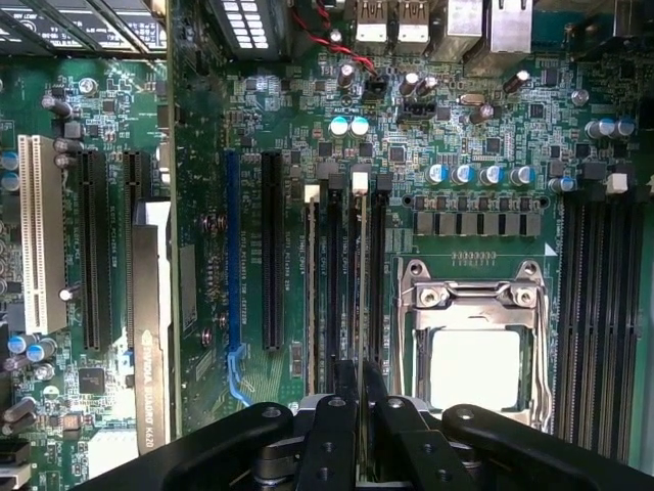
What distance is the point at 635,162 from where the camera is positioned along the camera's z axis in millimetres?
193

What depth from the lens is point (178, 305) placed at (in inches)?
4.69

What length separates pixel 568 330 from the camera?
194mm

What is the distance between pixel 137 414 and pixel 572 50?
0.23 metres

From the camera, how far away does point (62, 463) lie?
192 mm

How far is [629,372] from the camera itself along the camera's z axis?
0.20m

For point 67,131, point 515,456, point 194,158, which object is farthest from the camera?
point 67,131

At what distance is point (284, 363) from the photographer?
7.59 inches

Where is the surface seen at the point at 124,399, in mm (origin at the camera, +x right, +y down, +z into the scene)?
(-97, 72, 191)

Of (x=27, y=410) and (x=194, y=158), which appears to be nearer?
(x=194, y=158)

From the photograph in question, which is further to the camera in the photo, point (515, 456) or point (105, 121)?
point (105, 121)

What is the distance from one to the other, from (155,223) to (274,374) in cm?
10.4

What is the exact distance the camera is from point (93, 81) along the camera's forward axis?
0.590 feet

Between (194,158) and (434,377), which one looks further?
(434,377)

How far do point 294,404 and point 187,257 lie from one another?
0.339ft

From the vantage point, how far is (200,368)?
14.1cm

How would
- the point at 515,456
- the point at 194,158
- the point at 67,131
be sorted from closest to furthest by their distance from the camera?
the point at 515,456 → the point at 194,158 → the point at 67,131

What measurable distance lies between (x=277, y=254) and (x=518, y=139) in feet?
0.41

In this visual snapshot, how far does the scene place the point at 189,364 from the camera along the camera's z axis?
0.423ft

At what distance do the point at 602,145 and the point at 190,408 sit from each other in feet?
0.70

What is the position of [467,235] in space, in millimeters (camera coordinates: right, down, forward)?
(66, -7, 187)

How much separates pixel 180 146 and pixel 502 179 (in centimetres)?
14.5

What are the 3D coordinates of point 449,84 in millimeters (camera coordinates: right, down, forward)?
(57, -77, 187)
